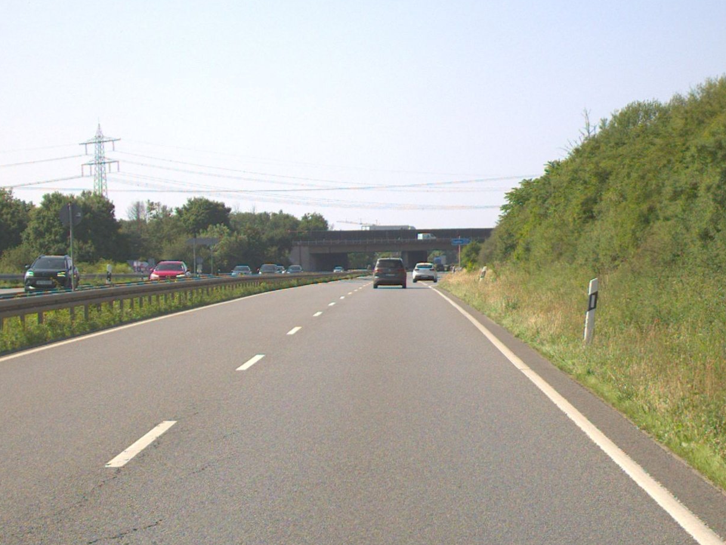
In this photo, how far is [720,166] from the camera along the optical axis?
46.1 m

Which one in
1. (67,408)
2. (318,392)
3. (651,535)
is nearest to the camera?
(651,535)

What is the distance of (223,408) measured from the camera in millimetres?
19614

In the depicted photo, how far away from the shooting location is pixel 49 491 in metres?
12.9

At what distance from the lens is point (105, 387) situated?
898 inches

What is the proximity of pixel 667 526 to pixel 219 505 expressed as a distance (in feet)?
8.81

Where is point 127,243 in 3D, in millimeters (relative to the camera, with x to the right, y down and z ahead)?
(-6930, -841, 60310)

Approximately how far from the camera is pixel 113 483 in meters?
13.4

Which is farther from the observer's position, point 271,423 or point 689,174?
point 689,174

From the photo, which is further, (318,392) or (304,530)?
(318,392)

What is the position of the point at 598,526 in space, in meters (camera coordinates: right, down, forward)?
(1.30, 1.39, 11.25)

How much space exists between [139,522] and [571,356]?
56.4 ft

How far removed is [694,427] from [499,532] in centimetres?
561

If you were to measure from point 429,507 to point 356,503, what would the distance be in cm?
46

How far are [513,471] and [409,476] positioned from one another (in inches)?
29.7

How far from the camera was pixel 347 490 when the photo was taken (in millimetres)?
13007

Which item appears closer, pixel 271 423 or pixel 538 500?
pixel 538 500

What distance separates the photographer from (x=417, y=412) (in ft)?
62.9

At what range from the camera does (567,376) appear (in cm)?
2461

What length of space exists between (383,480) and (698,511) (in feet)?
8.11

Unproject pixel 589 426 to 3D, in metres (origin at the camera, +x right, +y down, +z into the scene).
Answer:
(1.96, 1.32, 17.61)

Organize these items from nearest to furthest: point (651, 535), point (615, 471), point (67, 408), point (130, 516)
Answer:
1. point (651, 535)
2. point (130, 516)
3. point (615, 471)
4. point (67, 408)

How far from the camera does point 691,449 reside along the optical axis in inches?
596
